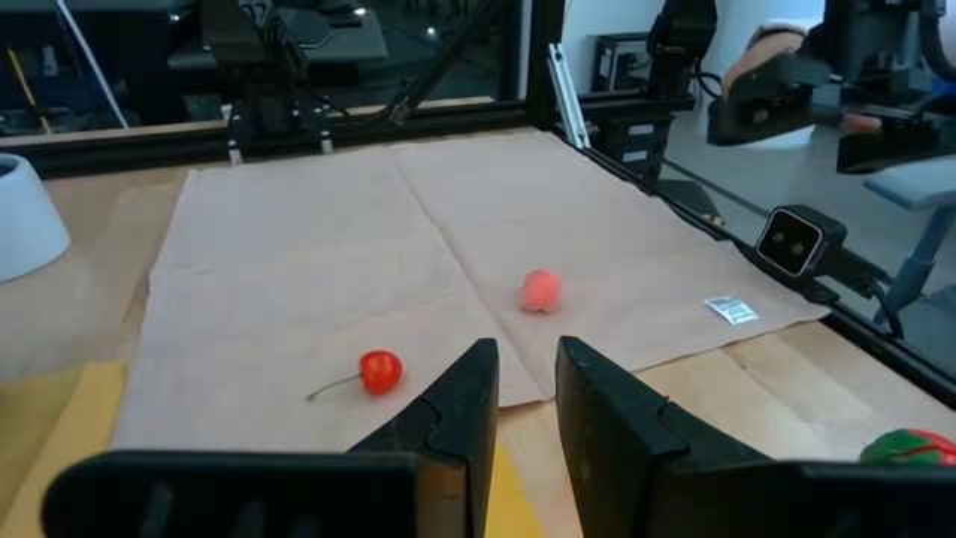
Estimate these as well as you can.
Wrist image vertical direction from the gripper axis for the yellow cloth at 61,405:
down
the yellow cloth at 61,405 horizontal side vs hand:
left
